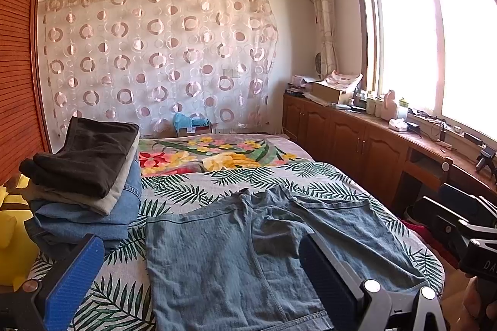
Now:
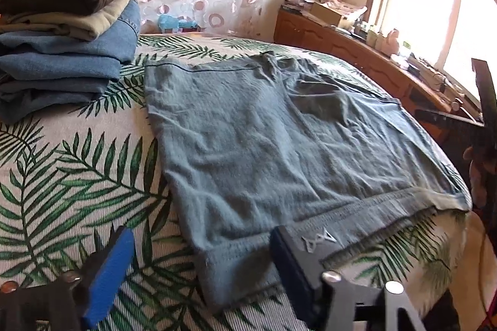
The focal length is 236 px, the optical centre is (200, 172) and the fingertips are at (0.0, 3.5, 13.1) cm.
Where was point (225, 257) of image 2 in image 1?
out of view
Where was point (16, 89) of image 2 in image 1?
[58, 241]
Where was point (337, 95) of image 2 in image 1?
[291, 231]
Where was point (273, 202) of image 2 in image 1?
[211, 328]
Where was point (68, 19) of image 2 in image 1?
[87, 202]
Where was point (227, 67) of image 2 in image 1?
[209, 213]
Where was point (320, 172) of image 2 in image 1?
[256, 305]
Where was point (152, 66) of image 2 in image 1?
[151, 223]
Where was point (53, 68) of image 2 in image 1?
[83, 236]
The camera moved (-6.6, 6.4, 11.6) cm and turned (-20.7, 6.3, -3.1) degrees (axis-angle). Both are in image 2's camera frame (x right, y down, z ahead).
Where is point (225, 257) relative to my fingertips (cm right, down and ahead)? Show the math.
In image 1: out of view, so can't triangulate
Depth ≈ 11.1 cm
Right of the camera ≈ 1.2 cm
Down from the camera ≈ 4.2 cm
From the fingertips = (right, down, depth) - fingertips = (1.2, 4.2, 11.1) - (0.0, 3.5, 13.1) = (1.2, 0.7, -2.0) cm
Would the fingertips close on that exact spot? yes
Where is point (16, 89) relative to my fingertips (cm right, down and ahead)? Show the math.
In image 1: (58, 241)
Lens distortion: too large to triangulate
Depth ≈ 15.9 cm
Right of the camera ≈ -17.2 cm
Down from the camera ≈ -7.7 cm
From the fingertips = (right, down, depth) - fingertips = (-17.2, -7.7, 15.9) - (0.0, 3.5, 13.1) = (-17.2, -11.2, 2.8) cm
Would the fingertips close on that exact spot? no
